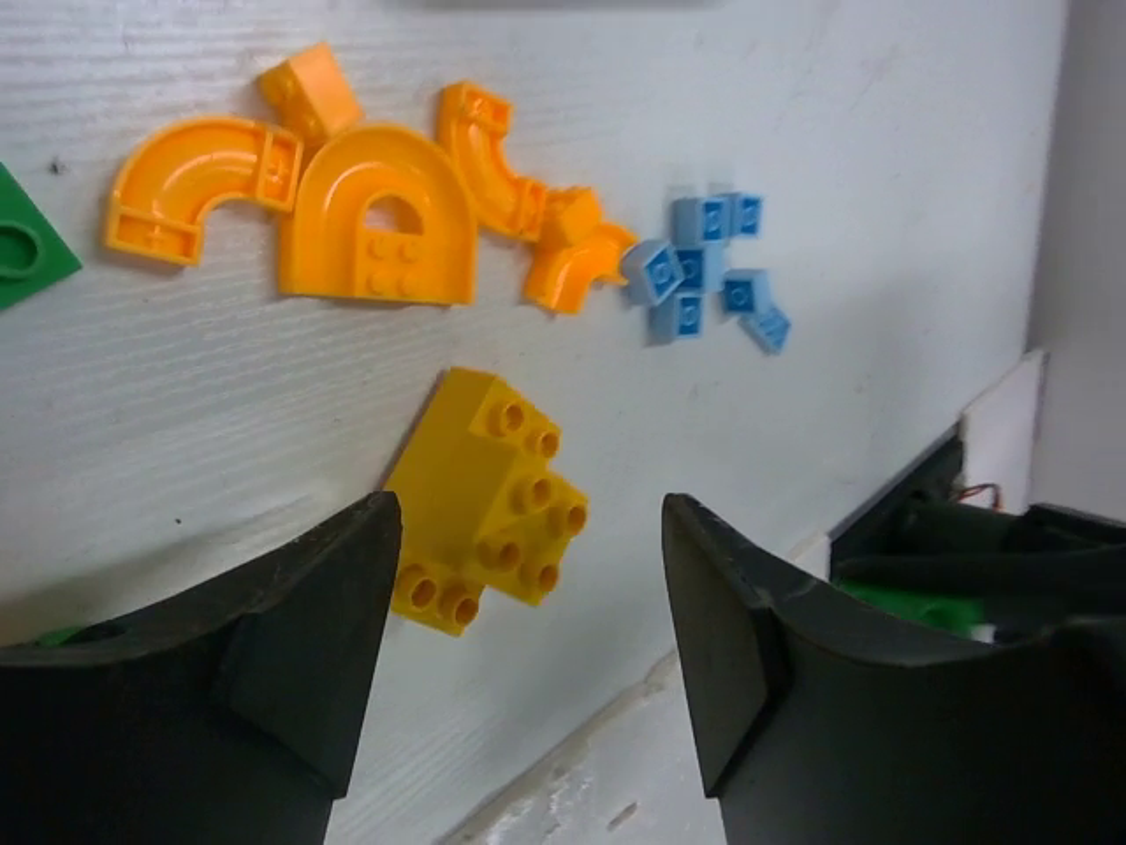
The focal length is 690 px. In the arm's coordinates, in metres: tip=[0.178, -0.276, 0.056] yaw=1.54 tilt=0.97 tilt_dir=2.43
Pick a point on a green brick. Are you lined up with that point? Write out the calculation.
Green brick: at (37, 259)
Spot straight below the gripper: (492, 491)
Error right in the image ~ -0.079 m
Error up in the image ~ 0.052 m
Image right, in the arm's axes = (cos(yaw), sin(yaw)) = (cos(1.54), sin(1.54)) = (0.031, 1.000)
Image up, in the arm's axes = (-sin(yaw), cos(yaw)) = (-1.000, 0.031)
Move = error right * image right + error up * image up = -0.079 * (0.031, 1.000) + 0.052 * (-1.000, 0.031) = (-0.054, -0.077) m
Goal = tip + move = (0.178, -0.276) + (-0.054, -0.077) = (0.124, -0.353) m
Length of the move = sqrt((-0.054)**2 + (-0.077)**2) = 0.094 m
Lined up (within 0.02 m)? 0.094 >= 0.02, so no
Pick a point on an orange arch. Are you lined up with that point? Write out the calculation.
Orange arch: at (201, 162)
Spot straight below the gripper: (492, 491)
Error right in the image ~ -0.050 m
Error up in the image ~ 0.071 m
Image right, in the arm's axes = (cos(yaw), sin(yaw)) = (cos(1.54), sin(1.54)) = (0.031, 1.000)
Image up, in the arm's axes = (-sin(yaw), cos(yaw)) = (-1.000, 0.031)
Move = error right * image right + error up * image up = -0.050 * (0.031, 1.000) + 0.071 * (-1.000, 0.031) = (-0.073, -0.048) m
Goal = tip + move = (0.178, -0.276) + (-0.073, -0.048) = (0.105, -0.324) m
Length of the move = sqrt((-0.073)**2 + (-0.048)**2) = 0.087 m
Lined up (within 0.02 m)? 0.087 >= 0.02, so no
